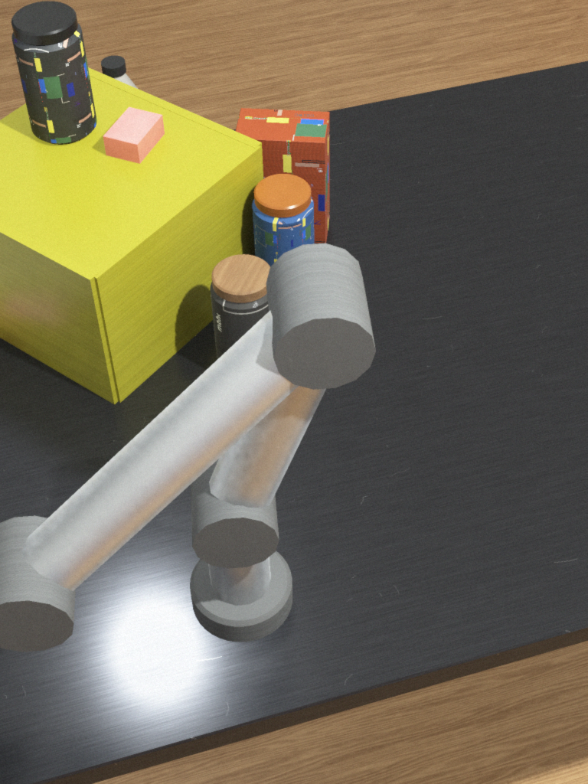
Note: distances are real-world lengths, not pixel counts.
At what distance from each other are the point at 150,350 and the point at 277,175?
24.4cm

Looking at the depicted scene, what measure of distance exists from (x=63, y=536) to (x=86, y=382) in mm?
446

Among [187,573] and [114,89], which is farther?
[114,89]

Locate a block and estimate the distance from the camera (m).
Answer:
(134,135), 1.323 m

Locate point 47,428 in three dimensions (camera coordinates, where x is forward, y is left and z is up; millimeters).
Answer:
(1318, 269, -40)

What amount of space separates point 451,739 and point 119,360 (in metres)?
1.036

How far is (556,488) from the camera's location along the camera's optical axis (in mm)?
1247

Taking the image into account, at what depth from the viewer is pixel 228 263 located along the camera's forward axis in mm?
1285

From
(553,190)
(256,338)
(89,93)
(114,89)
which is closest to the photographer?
(256,338)

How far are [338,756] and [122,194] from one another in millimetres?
1101

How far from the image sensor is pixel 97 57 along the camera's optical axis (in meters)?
3.435

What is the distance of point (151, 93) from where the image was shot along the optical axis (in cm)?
330.9

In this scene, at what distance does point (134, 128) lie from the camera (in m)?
1.331

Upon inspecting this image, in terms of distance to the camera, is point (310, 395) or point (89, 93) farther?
point (89, 93)

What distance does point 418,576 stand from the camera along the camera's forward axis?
3.866 feet

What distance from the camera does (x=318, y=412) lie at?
4.348 ft

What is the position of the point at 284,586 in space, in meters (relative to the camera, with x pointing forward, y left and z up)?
(1.132, 0.009, -0.182)

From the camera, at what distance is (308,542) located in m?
1.208
